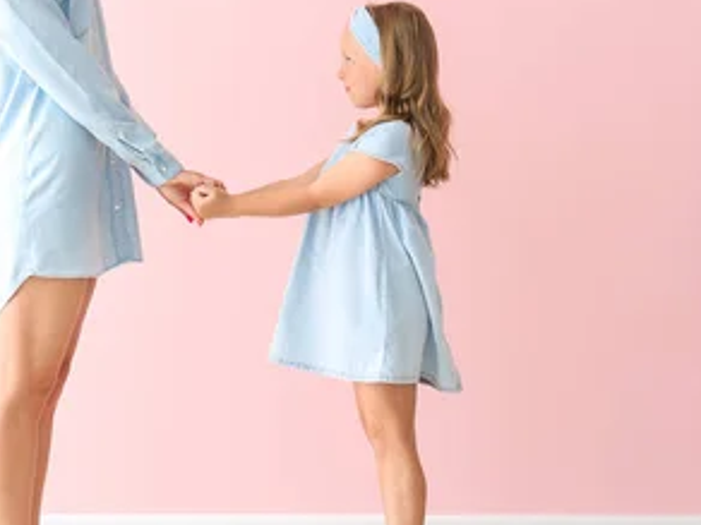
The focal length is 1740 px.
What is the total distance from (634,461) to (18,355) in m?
1.32

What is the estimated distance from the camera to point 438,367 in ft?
9.54

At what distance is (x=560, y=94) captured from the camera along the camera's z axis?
341cm

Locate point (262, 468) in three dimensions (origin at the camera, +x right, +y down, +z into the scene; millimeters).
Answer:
(-173, 405, 3443)

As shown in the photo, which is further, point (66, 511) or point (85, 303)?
point (66, 511)

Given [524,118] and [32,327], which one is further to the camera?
[524,118]

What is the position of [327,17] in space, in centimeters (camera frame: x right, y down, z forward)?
(-4, -48, 337)

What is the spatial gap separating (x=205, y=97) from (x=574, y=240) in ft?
2.55

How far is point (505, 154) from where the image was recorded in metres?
3.42

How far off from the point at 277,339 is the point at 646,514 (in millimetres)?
976

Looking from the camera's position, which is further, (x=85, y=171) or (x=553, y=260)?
(x=553, y=260)

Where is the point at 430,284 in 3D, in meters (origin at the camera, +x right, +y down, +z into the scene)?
(0.13, 0.04, 2.88)

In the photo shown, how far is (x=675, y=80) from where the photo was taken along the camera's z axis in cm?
342

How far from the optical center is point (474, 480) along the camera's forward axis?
346cm

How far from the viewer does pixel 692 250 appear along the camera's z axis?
11.3ft

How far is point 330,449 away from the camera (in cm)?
345

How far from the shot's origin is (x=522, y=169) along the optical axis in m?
3.42

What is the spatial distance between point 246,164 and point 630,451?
37.2 inches

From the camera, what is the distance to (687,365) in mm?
3476

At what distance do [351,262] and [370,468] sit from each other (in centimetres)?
72

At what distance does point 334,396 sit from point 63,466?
0.55 m
